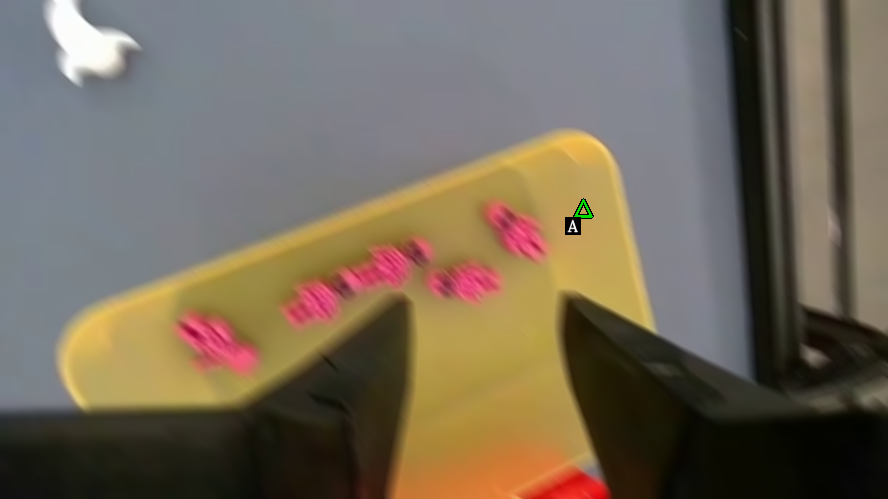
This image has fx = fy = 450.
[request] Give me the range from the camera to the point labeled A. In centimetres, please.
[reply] 18.4
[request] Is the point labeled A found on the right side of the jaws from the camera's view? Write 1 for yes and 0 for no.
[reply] 1
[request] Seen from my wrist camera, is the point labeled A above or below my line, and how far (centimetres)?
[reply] 0.6 up
